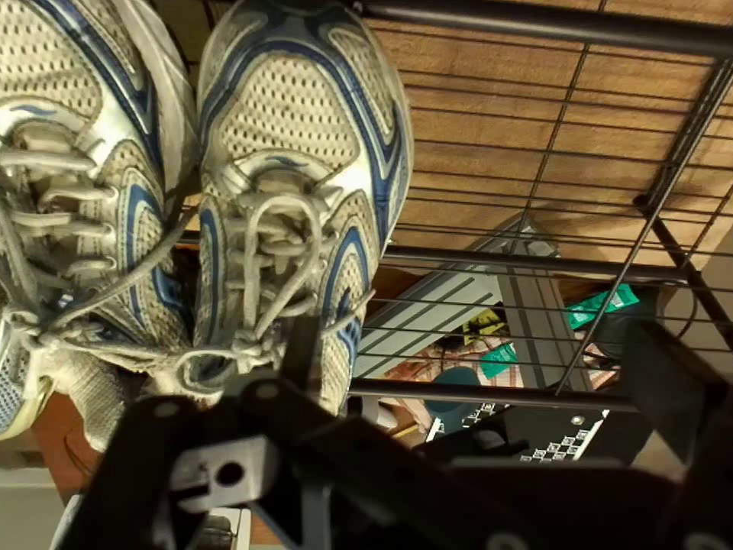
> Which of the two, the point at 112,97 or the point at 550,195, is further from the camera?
It's the point at 550,195.
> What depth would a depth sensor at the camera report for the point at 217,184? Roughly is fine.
I'd estimate 25 centimetres.
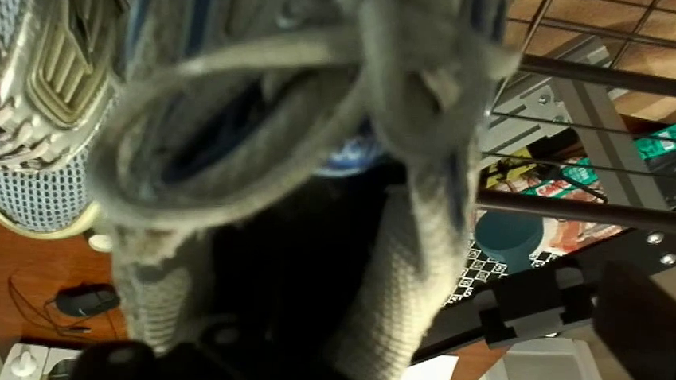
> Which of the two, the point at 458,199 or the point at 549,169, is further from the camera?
It's the point at 549,169.
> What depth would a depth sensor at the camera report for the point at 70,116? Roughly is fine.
I'd estimate 23 centimetres.
